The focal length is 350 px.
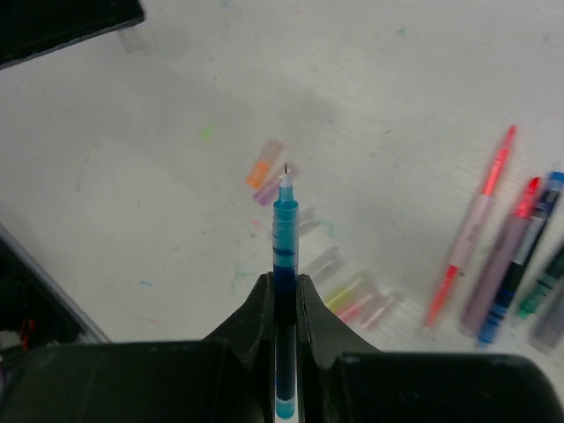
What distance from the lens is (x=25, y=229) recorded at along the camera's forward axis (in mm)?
427

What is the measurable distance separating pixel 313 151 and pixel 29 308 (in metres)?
0.380

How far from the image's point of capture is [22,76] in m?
0.428

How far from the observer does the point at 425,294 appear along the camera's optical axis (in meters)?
0.233

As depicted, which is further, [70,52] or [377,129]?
[70,52]

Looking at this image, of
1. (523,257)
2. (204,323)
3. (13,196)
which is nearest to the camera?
(523,257)

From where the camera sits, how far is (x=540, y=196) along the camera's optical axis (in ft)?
0.658

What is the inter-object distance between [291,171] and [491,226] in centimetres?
14.4

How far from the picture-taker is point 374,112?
24.7cm

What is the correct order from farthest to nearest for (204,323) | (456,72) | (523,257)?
1. (204,323)
2. (456,72)
3. (523,257)

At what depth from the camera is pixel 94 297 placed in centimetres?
37.2

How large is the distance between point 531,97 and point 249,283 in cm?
23.5

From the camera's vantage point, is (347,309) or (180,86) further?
(180,86)

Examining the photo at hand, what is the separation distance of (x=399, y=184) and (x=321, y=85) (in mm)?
96

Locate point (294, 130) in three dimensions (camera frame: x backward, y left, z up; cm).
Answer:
(-27.2, -0.4, 6.8)

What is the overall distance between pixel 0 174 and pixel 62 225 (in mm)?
143

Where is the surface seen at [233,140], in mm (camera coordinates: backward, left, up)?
(-296, 47, 65)

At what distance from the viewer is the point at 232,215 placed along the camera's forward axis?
0.975 ft

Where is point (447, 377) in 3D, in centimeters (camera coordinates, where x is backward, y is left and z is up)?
(-3.2, -1.5, -1.5)

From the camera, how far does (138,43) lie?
343 millimetres

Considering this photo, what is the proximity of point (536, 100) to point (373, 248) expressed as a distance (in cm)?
13.5

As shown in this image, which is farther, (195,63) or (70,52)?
(70,52)

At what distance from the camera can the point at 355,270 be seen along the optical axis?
253 millimetres
